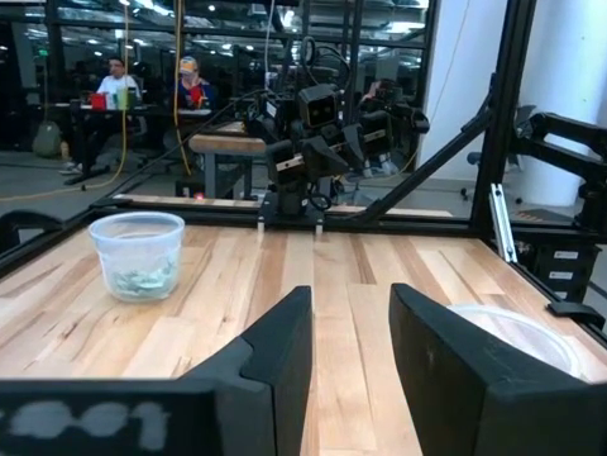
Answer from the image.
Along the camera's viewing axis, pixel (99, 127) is 365.0 cm out.
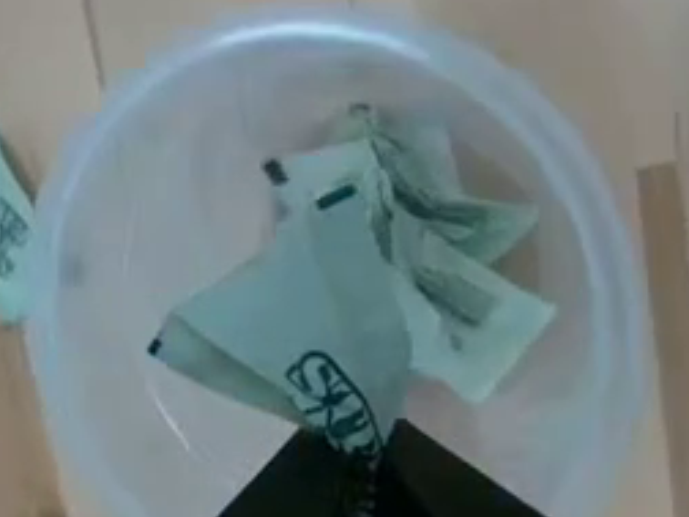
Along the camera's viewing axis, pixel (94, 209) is 15.9 cm out.
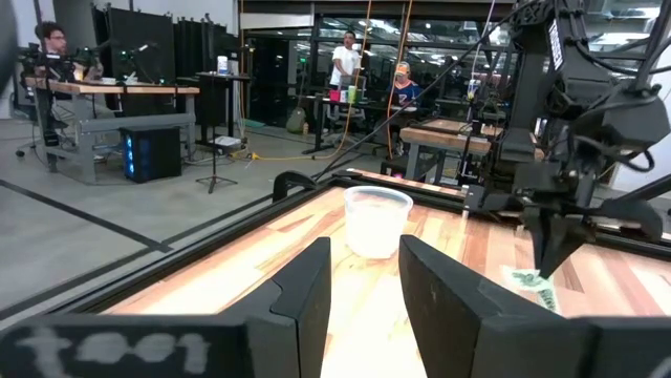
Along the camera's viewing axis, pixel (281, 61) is 491.2 cm out.
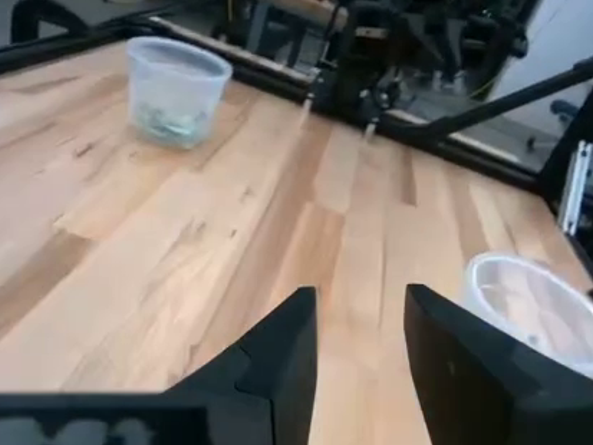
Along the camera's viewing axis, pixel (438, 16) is 54.1 cm out.
